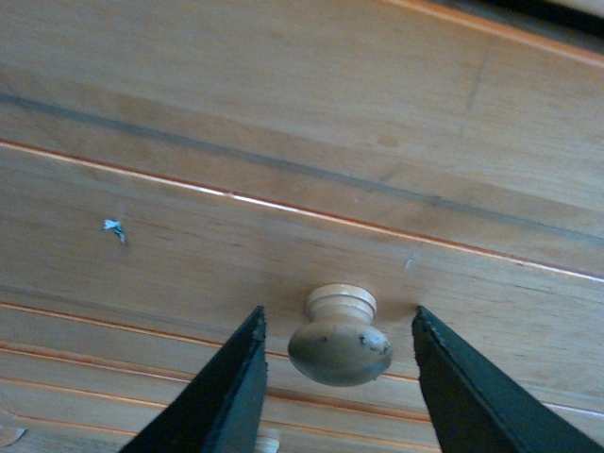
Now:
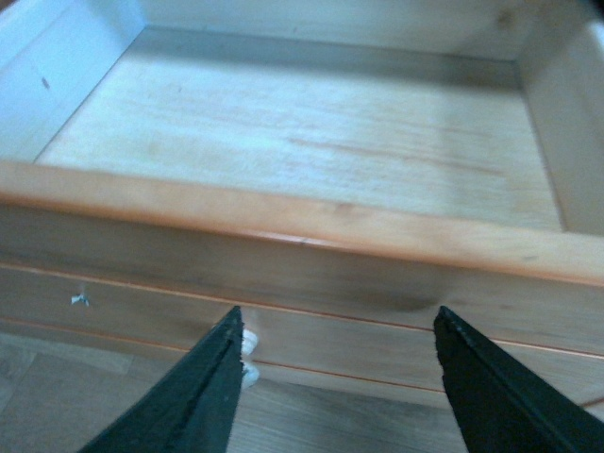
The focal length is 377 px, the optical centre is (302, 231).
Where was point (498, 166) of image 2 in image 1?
out of view
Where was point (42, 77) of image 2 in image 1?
out of view
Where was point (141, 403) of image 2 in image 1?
on the gripper
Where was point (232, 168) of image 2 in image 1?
out of view
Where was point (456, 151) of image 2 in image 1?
out of view
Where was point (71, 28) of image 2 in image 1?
out of view
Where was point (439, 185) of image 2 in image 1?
out of view
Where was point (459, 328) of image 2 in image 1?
on the gripper
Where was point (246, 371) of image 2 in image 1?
moved
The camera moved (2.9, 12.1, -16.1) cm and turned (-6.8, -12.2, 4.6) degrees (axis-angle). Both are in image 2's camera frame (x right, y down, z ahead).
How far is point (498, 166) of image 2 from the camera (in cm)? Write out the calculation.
In image 1: out of view, so can't triangulate
Estimated depth ≈ 25.2 cm
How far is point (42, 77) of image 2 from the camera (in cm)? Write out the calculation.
In image 1: out of view, so can't triangulate
Estimated depth ≈ 23.9 cm
